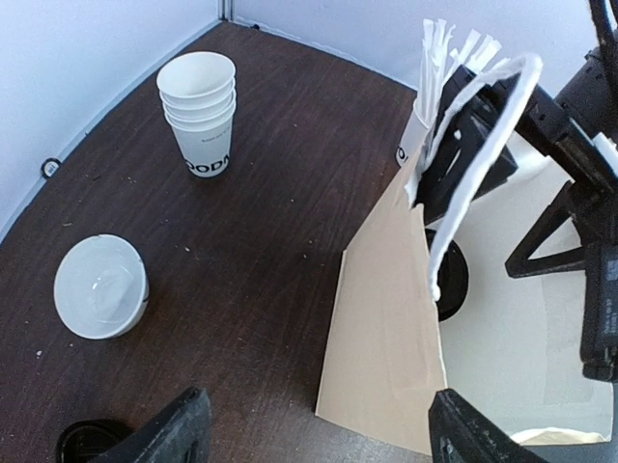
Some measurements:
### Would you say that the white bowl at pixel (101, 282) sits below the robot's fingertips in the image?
no

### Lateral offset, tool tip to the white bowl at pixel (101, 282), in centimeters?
left: 26.3 centimeters

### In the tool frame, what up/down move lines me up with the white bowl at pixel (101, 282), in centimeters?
down: 9.5 centimeters

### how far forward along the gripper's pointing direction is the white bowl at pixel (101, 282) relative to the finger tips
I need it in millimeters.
approximately 216 millimeters

